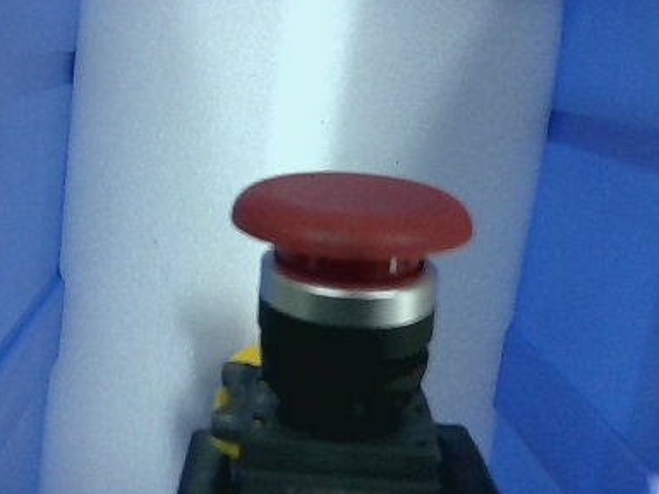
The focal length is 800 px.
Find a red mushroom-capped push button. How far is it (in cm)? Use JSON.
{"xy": [342, 227], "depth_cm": 12.8}
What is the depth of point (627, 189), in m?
0.241
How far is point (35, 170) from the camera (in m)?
0.243
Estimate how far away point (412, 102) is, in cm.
29.4
